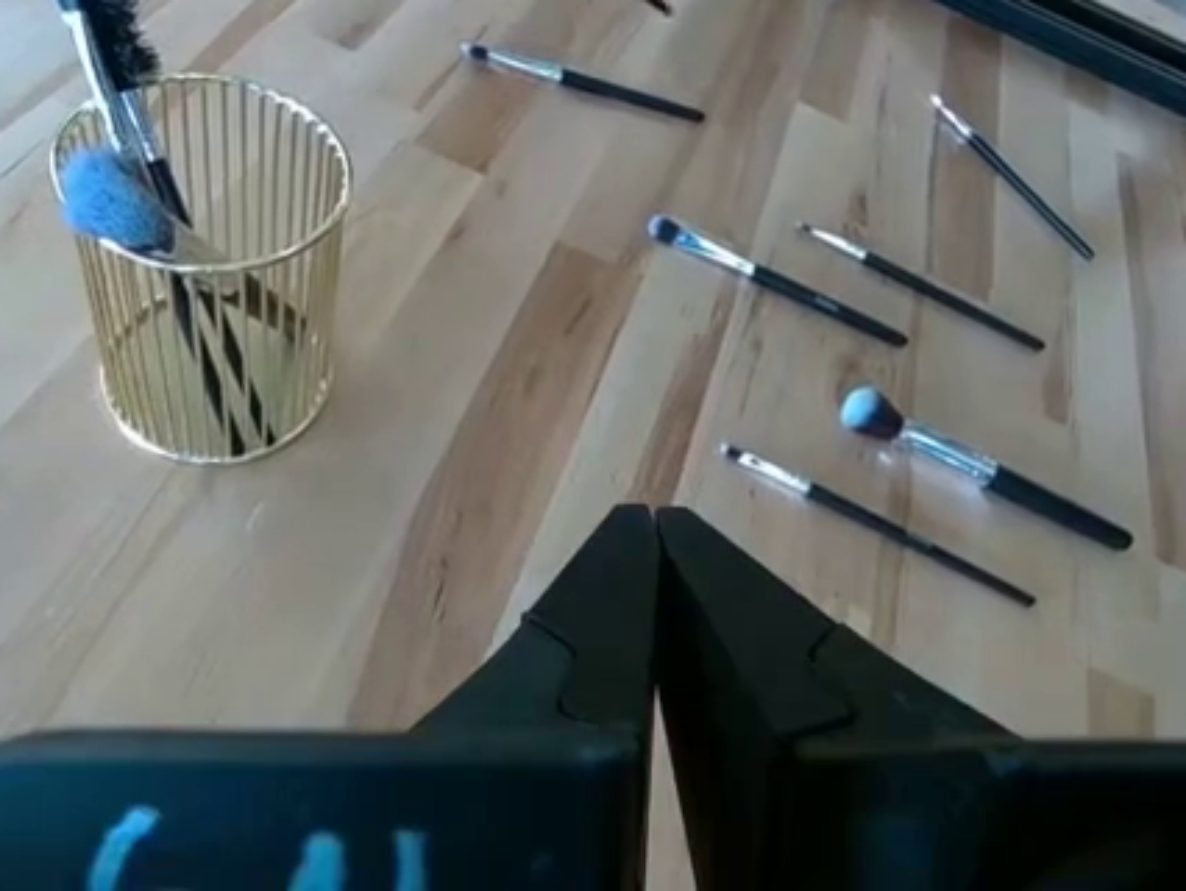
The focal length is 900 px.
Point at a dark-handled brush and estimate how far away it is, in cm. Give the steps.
Location: (870, 413)
Edge pixels: (844, 400), (1131, 543)
Size in the image = √((1131 − 844)² + (543 − 400)²) = 321 px
Actual size ≈ 14.8 cm
Depth = focal length × actual size ÷ size in the image = 900 × 14.8 ÷ 321 = 41.5 cm
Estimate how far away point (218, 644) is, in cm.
28.2
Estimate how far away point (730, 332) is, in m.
0.419
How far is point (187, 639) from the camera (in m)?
0.281
